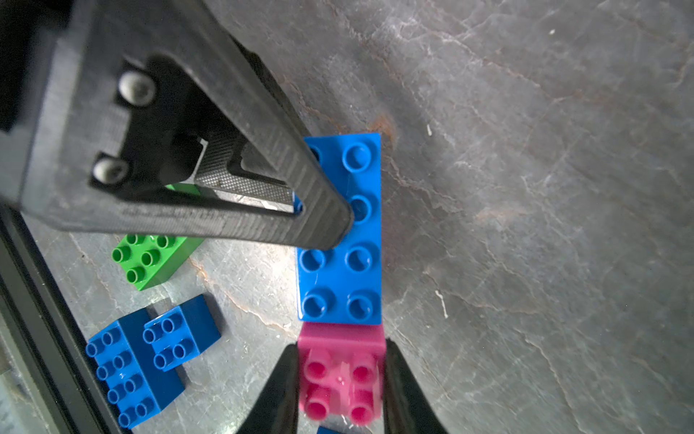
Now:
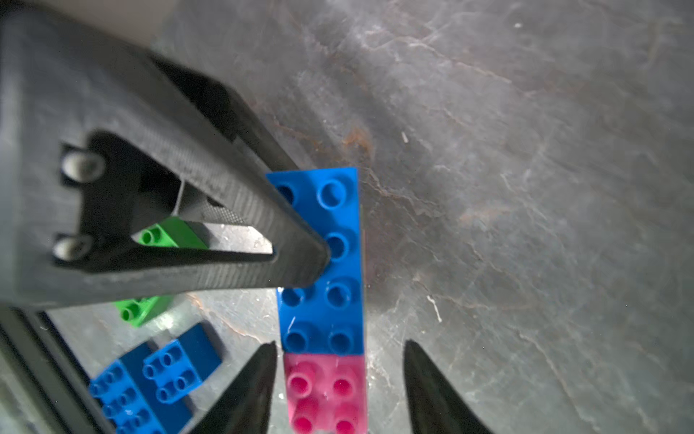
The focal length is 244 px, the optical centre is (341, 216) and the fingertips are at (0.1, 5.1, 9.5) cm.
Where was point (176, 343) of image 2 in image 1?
[178, 310]
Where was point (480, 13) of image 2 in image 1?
[515, 16]
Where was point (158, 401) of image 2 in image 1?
[154, 367]
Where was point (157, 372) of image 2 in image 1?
[156, 337]
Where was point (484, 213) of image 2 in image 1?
[501, 213]
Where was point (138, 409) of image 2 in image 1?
[132, 373]
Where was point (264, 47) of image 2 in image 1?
[298, 28]
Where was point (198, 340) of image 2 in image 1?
[199, 310]
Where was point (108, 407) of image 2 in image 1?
[102, 368]
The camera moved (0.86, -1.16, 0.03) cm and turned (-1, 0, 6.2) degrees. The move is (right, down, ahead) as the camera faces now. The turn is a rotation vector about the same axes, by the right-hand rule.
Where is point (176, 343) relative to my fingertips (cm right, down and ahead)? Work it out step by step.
In image 1: (178, 310)
Lens distortion: small, but non-square pixels can throw off triangulation
Depth ≈ 15.3 cm
Right of the camera ≈ -10.3 cm
Down from the camera ≈ 7.5 cm
Offset = (right, down, depth) − fingertips = (-10.3, 7.5, 15.3) − (0.1, 5.1, 9.5) = (-10.4, 2.4, 5.8) cm
Between the fingers? no
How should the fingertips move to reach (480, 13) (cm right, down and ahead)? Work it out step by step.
In image 1: (515, 16)
Lens distortion: small
Corrected for the turn = (515, 16) rotated by (1, 0, -6.2) degrees = (494, -9)
Shift in y = -9 − 13 = -22 px
Pixels from centre = -9 − 216 = -225 px
Depth = (focal length × move down − pixels from centre × move ahead) / shift = (244 × (-1.16) − (-225) × 0.03) / (-22) = (-283.04 − (-6.75)) / (-22) = -276.29 / (-22) = 12.6 cm
Right of the camera ≈ 7.3 cm
Down from the camera ≈ -9.8 cm
Offset = (right, down, depth) − fingertips = (7.3, -9.8, 12.6) − (0.1, 5.1, 9.5) = (7.2, -14.9, 3.1) cm
Between the fingers? no
